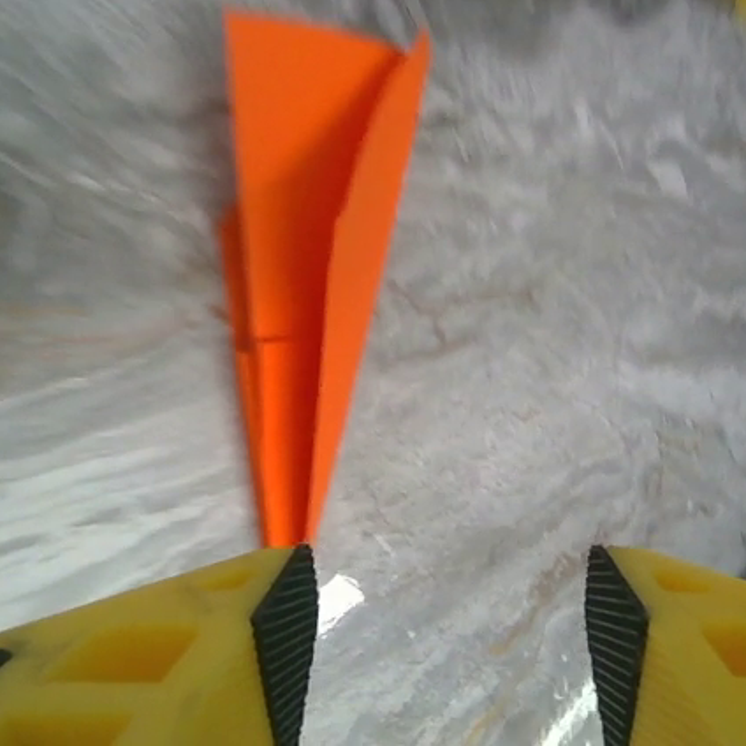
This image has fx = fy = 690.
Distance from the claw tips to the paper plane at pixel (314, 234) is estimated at 147 millimeters.
